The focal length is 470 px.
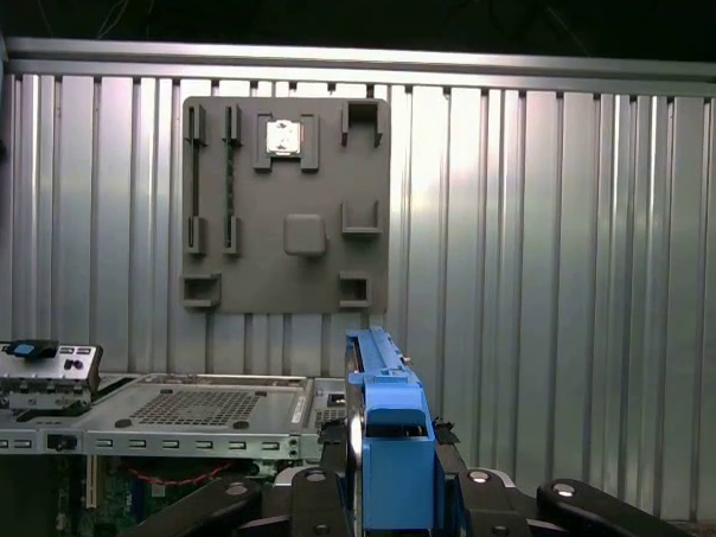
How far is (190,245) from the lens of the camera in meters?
0.45

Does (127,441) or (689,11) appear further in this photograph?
(689,11)

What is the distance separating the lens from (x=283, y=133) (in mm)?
460

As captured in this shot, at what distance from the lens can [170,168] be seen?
1.560 feet

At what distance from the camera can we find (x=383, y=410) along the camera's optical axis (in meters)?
0.14

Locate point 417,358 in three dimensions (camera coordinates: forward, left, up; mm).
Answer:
(484, -62, -93)

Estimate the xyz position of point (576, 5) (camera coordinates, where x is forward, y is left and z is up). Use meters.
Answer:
(1.319, -0.614, 0.739)

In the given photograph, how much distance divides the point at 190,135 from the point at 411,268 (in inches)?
9.99

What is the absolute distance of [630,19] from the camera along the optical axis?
4.352 ft

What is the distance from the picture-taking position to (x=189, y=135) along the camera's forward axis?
447 millimetres

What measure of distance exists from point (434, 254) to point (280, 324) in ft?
0.57

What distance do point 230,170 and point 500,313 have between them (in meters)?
0.31

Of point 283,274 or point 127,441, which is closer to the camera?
point 127,441

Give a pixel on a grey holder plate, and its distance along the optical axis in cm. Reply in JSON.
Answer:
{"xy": [286, 204], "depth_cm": 47.2}

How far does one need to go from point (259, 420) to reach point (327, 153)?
0.877ft

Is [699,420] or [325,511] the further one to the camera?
[699,420]

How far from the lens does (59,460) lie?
1.482 ft

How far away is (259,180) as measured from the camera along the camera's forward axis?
471 mm
